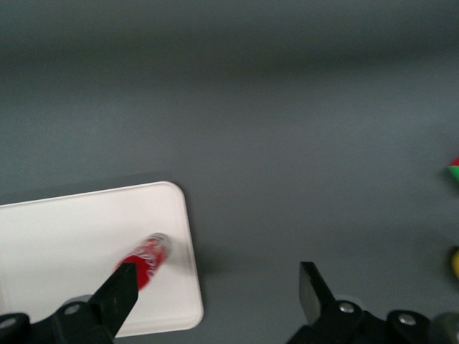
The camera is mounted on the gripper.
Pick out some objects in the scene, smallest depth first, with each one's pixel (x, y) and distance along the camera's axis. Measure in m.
- red soda can: [152, 252], 0.372 m
- white plastic tray: [54, 251], 0.454 m

